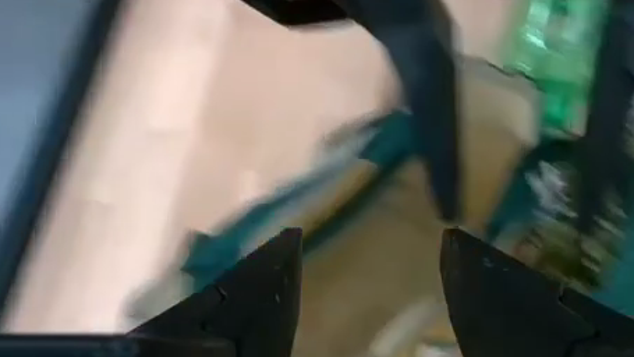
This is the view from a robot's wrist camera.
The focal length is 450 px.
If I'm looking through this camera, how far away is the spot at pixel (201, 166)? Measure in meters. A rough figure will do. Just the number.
0.36
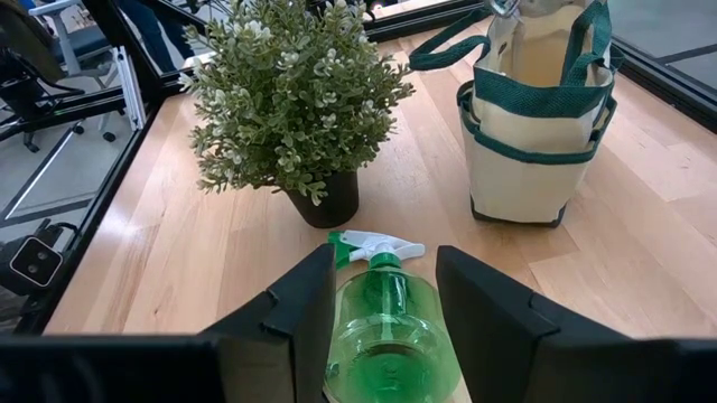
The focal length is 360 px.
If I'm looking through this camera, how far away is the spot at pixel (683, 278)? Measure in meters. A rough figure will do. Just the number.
0.27
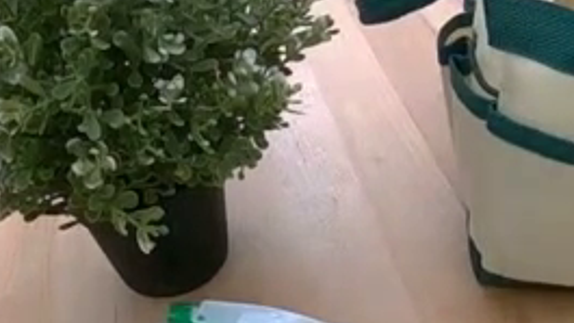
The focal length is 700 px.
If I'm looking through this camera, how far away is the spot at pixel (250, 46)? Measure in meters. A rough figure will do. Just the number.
0.27
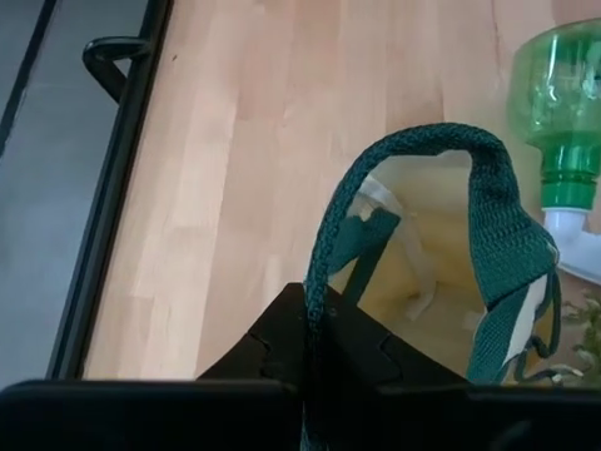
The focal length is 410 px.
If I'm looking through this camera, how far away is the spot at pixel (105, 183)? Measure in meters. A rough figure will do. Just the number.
0.37
